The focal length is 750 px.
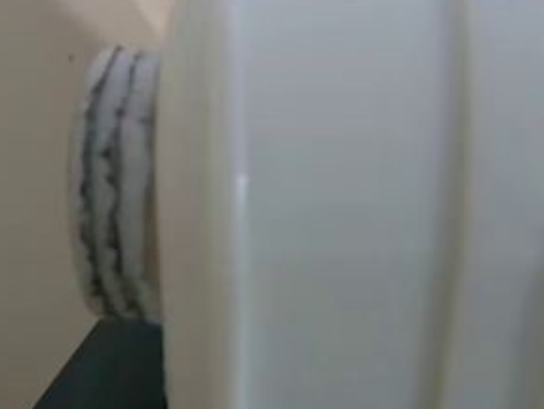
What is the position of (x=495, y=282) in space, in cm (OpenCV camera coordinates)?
(1.6, 0.6, 5.5)

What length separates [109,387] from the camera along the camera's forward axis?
0.068 metres

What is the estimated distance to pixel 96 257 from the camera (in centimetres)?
6.0

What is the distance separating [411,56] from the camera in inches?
2.19

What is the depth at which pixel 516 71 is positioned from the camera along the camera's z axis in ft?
0.183

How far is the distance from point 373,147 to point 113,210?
0.021m

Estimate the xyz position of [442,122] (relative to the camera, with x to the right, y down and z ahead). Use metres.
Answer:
(0.012, -0.006, 0.055)

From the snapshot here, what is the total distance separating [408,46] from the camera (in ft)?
0.183

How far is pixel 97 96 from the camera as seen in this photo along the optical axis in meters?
0.062

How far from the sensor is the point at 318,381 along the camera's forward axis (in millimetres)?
55

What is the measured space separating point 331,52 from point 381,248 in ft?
0.049

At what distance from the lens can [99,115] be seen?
0.198ft

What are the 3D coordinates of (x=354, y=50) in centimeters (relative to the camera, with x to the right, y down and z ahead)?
(0.6, -1.1, 5.5)

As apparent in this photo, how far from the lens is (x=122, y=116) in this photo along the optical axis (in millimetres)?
60
